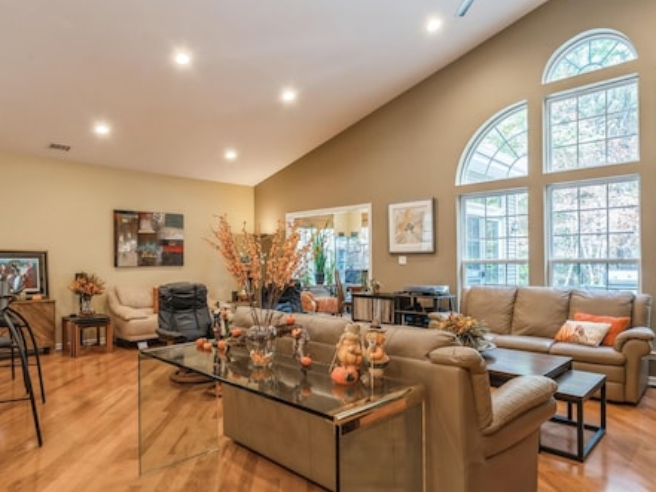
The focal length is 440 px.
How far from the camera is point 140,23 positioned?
4.00 m

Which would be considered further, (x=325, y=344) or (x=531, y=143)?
(x=531, y=143)

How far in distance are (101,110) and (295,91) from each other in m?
2.38

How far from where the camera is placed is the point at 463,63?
19.7ft

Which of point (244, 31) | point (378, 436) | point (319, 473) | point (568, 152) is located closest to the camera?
point (378, 436)

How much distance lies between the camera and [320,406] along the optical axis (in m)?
1.62

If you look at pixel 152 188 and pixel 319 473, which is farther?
pixel 152 188

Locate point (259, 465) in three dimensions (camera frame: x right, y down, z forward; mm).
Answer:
(-437, 1392, 2681)

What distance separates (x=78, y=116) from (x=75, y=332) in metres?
2.83

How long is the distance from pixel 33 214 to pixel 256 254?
5.09 meters

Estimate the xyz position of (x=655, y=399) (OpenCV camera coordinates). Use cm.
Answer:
(295, 140, 405)

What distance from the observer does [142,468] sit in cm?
259

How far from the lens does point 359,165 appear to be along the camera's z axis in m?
7.02

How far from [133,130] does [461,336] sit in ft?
16.0

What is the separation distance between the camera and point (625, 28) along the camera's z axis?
16.0ft

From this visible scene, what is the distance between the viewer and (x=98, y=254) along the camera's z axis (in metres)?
6.56

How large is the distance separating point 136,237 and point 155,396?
382cm

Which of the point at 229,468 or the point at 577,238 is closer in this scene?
the point at 229,468

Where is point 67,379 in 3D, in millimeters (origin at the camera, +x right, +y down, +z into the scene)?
(-2854, 1468, 4583)

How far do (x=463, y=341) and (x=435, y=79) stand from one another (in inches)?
160

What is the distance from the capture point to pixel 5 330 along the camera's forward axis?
212 inches

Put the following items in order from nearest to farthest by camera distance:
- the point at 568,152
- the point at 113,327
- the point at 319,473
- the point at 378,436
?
the point at 378,436, the point at 319,473, the point at 568,152, the point at 113,327

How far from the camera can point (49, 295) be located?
19.8ft
